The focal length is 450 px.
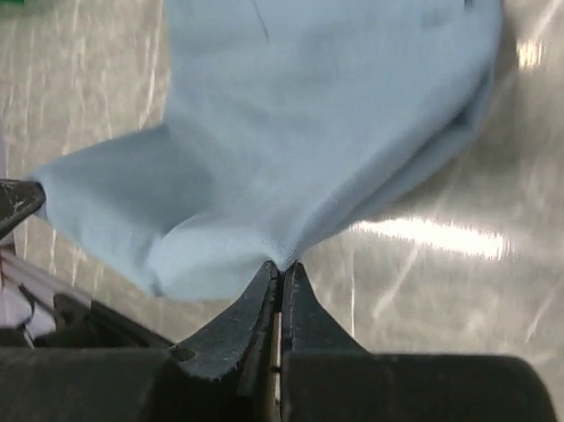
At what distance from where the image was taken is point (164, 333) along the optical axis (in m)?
0.467

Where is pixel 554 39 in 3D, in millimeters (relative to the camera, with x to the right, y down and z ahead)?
(131, -83, 210)

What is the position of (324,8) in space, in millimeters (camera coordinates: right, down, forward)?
(26, -125, 276)

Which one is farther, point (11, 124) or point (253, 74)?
point (11, 124)

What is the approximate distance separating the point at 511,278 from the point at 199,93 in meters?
0.260

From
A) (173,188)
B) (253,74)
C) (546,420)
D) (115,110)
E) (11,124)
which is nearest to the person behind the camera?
(546,420)

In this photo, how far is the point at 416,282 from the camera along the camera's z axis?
0.276m

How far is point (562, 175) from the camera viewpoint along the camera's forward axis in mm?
216

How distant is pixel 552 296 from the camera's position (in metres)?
0.228

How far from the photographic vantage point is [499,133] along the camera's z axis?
232 mm

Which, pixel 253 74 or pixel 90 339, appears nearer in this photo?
pixel 253 74

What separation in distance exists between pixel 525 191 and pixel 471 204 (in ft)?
0.096

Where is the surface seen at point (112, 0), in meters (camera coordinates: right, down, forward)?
(-0.161, -0.200, 0.431)

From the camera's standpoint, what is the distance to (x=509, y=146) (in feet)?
0.755

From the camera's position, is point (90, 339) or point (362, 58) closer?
point (362, 58)

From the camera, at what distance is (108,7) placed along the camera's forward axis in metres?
0.435

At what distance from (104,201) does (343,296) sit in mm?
168

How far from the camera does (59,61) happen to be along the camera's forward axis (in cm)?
51.1

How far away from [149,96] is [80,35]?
133 millimetres

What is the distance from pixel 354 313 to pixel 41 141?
466 millimetres

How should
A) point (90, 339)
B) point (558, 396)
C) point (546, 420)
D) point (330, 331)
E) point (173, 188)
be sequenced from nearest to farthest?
1. point (546, 420)
2. point (330, 331)
3. point (558, 396)
4. point (173, 188)
5. point (90, 339)

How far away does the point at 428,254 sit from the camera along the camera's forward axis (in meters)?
0.268

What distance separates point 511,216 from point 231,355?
208mm
